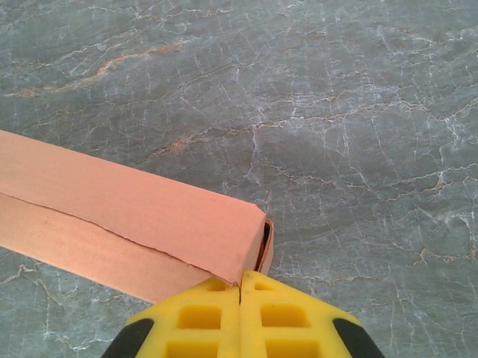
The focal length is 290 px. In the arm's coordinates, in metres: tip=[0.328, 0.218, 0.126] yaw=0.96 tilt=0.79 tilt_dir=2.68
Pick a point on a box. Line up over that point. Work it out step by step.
Box: at (145, 234)
Spot straight below the gripper: (266, 281)
Error right in the image ≈ -0.032 m
Error up in the image ≈ 0.016 m
Image right, in the arm's axes = (cos(yaw), sin(yaw)) = (cos(0.96), sin(0.96)) = (0.574, 0.819)
Image up, in the arm's axes = (-sin(yaw), cos(yaw)) = (-0.819, 0.574)
Move = error right × image right + error up × image up = -0.032 × (0.574, 0.819) + 0.016 × (-0.819, 0.574) = (-0.031, -0.017) m
Goal = tip + move = (0.328, 0.218) + (-0.031, -0.017) = (0.297, 0.201) m
Distance to move = √((-0.031)² + (-0.017)²) = 0.035 m
Already lined up (within 0.02 m)? 0.035 ≥ 0.02, so no
